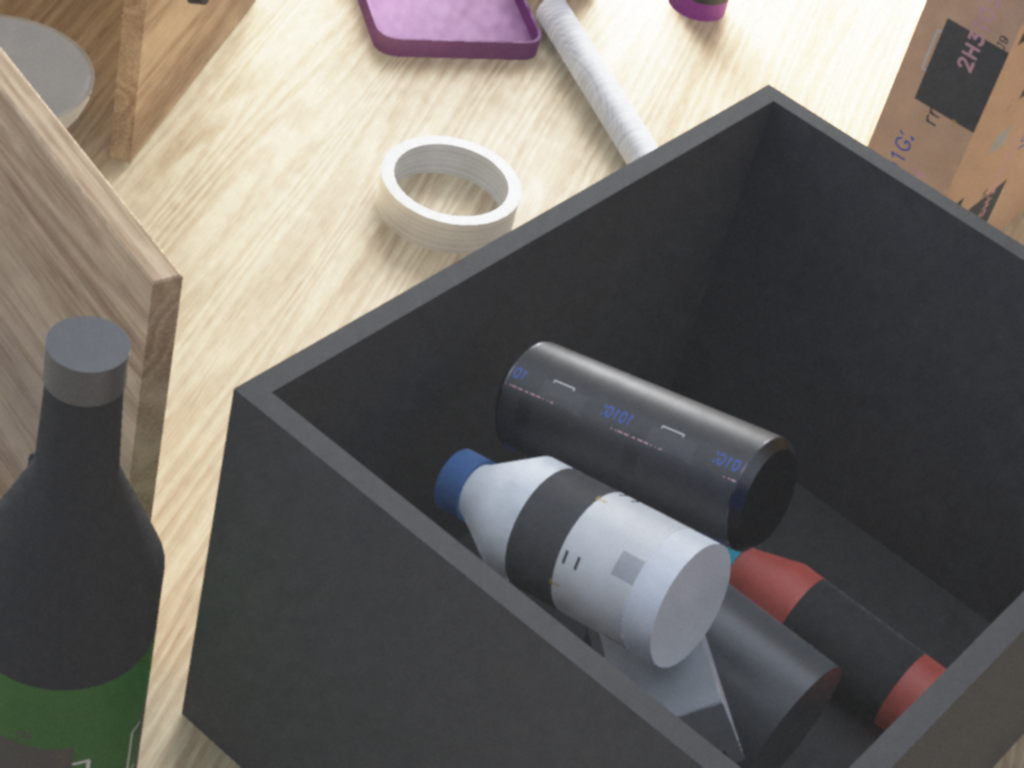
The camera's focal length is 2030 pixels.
**Question:** How far into the scene is the can at (648, 444), counting from the camera in centimeters?
**Answer:** 87.3 centimeters

**Question:** What's the spatial distance between the can at (648, 444) and the bottle at (77, 570) in centimeters?
**Answer:** 25.1 centimeters

**Question:** I want to know how far the spot at (233, 17) is from the spot at (815, 606). Give it in centimeters.
**Answer:** 61.6 centimeters

